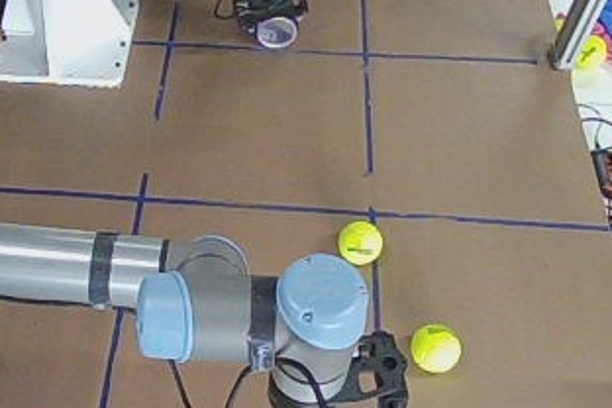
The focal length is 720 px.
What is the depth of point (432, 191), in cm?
126.9
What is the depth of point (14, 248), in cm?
72.5
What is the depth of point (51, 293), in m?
0.736
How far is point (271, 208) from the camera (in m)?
1.240
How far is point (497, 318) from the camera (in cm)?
112.2
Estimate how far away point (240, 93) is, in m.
1.402
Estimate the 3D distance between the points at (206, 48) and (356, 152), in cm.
39.1
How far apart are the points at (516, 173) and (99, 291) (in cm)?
86.4
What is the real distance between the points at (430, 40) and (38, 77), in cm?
79.6
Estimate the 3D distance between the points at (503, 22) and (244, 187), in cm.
70.1
